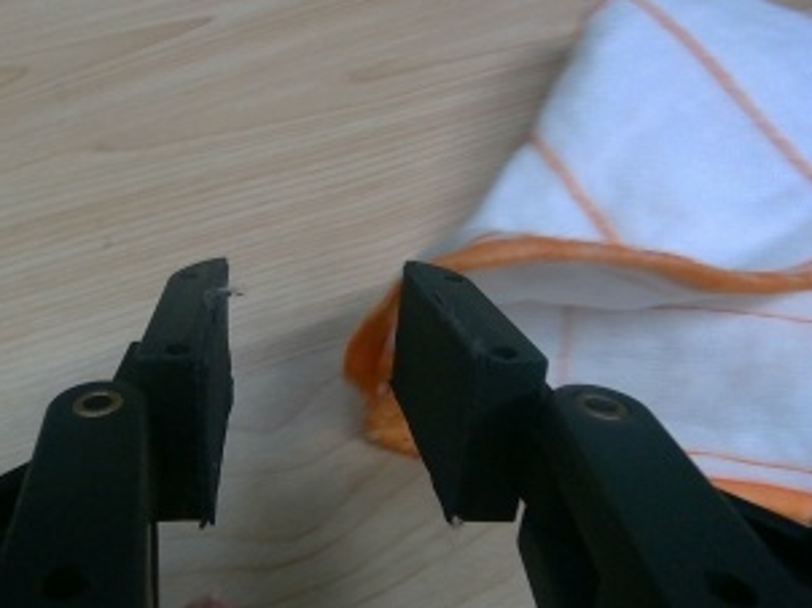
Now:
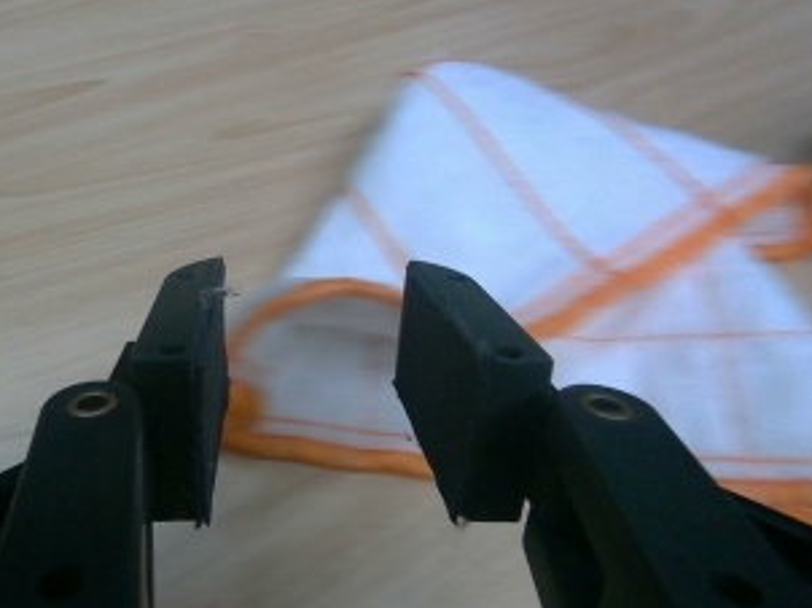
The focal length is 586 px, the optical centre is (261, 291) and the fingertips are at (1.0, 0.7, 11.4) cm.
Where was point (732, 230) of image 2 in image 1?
out of view
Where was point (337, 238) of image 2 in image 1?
[519, 195]
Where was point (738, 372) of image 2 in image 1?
out of view
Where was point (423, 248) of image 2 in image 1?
[635, 209]
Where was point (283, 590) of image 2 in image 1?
out of view
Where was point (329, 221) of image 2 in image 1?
[507, 176]
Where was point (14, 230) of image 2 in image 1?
[125, 188]
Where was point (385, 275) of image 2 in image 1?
[584, 242]
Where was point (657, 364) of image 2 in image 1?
out of view
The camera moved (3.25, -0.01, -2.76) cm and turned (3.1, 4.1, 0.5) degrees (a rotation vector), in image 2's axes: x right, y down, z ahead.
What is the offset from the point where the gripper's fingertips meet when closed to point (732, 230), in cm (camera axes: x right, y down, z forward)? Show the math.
Same point in image 1: out of view, so can't triangulate
Depth: about 17.3 cm
Right of the camera: about 14.1 cm
Down from the camera: about -1.8 cm
Offset = (right, down, depth) - fingertips = (14.1, -1.8, 17.3) - (1.0, 0.7, 11.4) = (13.1, -2.5, 5.9) cm
Is that point where the fingertips would close? no
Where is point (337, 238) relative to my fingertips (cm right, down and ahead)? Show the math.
Same point in image 1: (519, 195)
Lens distortion: small
Without the rotation = (519, 195) rotated by (-3.1, -4.1, -0.5) degrees = (468, 228)
Disparity in x = 468 - 337 = 131 px
Pixels from centre = 468 - 261 = 207 px
Depth = (focal length * move right - pixels from centre * move ahead) / disparity = (586 * 3.25 - 207 * (-2.76)) / 131 = (1904.5 - (-571.32)) / 131 = 2475.82 / 131 = 18.9 cm
Right of the camera = (x - centre x) * depth / focal length = (337 - 261) * 18.9 / 586 = 2.5 cm
Down from the camera = (y - centre y) * depth / focal length = (238 - 291) * 18.9 / 586 = -1.7 cm
Offset = (right, down, depth) - fingertips = (2.5, -1.7, 18.9) - (1.0, 0.7, 11.4) = (1.5, -2.4, 7.5) cm
Is that point where the fingertips would close? no
